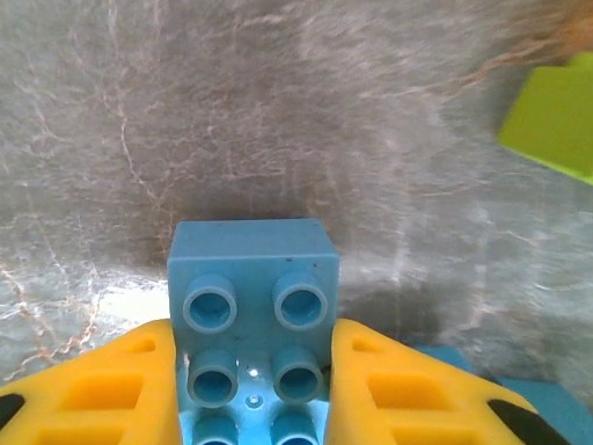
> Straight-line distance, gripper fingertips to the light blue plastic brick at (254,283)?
2 centimeters
